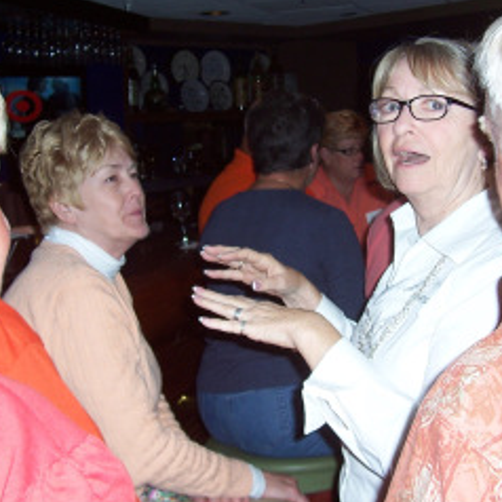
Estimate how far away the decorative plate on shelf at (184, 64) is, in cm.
741.0
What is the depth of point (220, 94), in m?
7.73
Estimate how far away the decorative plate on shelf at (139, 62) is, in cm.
677.3
